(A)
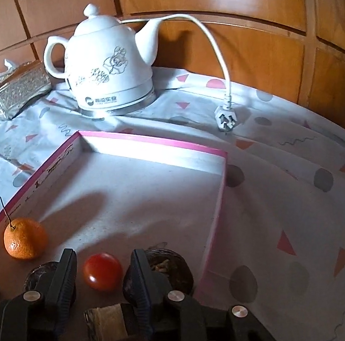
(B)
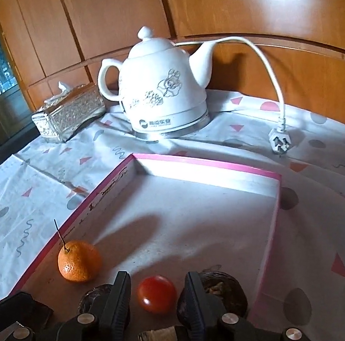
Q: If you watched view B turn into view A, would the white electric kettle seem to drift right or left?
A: left
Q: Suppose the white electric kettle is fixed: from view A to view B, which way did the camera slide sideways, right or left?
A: left
